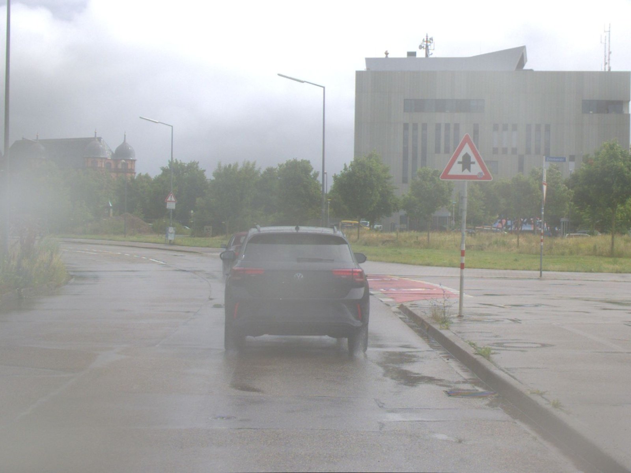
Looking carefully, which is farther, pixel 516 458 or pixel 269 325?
pixel 269 325

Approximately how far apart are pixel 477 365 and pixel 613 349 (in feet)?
6.40

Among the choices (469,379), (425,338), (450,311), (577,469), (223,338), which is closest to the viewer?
(577,469)

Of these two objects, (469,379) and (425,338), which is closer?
(469,379)

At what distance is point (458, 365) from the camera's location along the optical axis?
15.6m

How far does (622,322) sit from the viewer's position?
68.0ft

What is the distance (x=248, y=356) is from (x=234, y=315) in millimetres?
510

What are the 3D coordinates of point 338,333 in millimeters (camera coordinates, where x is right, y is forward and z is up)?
(269, 15572, -1108)

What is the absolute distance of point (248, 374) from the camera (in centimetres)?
1556

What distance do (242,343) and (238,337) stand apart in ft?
0.26

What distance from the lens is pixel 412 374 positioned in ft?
50.9

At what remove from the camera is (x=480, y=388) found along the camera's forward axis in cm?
1339

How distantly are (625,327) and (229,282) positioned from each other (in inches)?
266

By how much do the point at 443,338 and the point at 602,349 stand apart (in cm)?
325

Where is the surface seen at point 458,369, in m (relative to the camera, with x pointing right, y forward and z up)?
(1.60, 15.07, -1.48)

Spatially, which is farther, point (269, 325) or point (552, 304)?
point (552, 304)

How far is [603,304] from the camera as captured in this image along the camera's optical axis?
20632 mm

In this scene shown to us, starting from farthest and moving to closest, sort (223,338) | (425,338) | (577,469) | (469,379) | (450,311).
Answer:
1. (450,311)
2. (425,338)
3. (223,338)
4. (469,379)
5. (577,469)

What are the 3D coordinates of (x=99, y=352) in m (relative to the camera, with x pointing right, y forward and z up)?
(-2.58, 16.21, -1.39)

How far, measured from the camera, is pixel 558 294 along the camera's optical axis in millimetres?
20798

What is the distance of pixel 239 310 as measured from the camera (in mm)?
15528

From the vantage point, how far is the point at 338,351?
15.6 meters

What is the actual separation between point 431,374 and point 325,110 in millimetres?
6976
